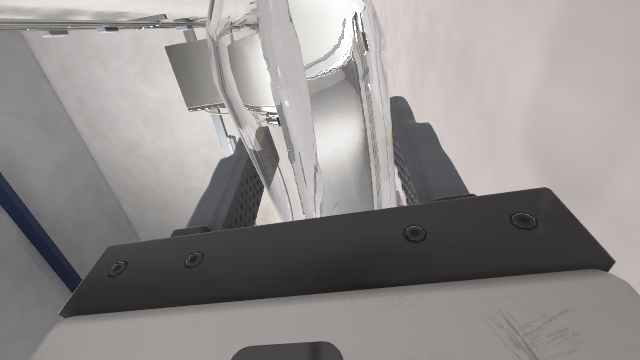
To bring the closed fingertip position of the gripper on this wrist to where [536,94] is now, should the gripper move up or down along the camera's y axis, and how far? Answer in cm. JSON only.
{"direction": "up", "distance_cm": 1.9}

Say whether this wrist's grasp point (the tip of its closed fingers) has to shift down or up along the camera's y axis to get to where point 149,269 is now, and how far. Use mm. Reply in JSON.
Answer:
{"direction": "down", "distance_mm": 49}

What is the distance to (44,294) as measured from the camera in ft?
15.333

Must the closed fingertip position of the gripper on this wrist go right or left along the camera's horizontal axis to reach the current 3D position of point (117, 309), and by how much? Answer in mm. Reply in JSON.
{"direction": "left", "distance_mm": 46}

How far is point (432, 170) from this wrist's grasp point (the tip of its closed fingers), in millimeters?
73

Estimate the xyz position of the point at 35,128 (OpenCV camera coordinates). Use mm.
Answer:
(-4809, -871, 4815)

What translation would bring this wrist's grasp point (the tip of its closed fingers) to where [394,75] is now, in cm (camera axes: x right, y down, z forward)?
(14.8, -18.4, 42.6)

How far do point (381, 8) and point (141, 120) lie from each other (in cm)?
597.0

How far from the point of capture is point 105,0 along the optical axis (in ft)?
4.283

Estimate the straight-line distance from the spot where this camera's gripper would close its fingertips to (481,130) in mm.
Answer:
148

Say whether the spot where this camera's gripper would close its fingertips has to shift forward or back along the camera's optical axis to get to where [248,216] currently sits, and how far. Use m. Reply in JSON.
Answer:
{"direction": "back", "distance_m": 0.035}

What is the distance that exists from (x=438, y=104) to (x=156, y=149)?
20.878 feet

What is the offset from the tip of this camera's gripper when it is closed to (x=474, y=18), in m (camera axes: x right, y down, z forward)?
(0.115, -0.096, 0.067)

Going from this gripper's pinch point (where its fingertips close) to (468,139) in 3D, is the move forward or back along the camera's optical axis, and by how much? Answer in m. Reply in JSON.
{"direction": "forward", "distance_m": 0.103}

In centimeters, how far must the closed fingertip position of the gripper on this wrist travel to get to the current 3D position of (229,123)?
556.1

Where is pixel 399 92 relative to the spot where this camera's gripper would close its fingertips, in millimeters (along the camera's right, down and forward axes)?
(149, -139, 393)

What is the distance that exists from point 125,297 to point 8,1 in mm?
1628

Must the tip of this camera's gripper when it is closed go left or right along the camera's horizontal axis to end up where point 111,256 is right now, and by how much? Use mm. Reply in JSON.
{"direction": "left", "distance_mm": 57}

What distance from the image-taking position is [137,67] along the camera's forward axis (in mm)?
4943

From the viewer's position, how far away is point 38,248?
4617 mm
